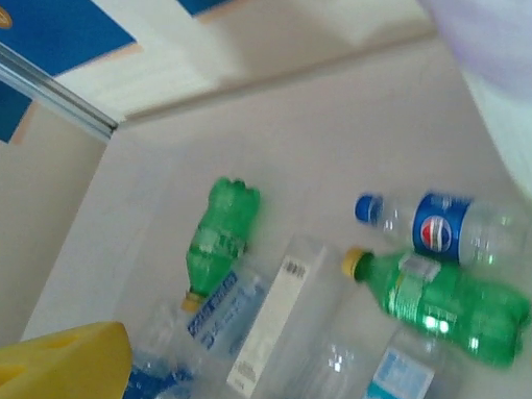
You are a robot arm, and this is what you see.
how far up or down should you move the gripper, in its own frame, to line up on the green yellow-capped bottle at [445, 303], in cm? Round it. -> 13 centimeters down
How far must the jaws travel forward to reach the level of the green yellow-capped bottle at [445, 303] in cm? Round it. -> about 17 centimeters
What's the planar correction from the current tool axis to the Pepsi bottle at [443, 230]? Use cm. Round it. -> 9 centimeters to the right / 10 centimeters down
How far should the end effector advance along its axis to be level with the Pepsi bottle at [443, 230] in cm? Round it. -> about 22 centimeters
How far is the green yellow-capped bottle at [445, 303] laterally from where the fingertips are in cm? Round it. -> 9 centimeters to the right
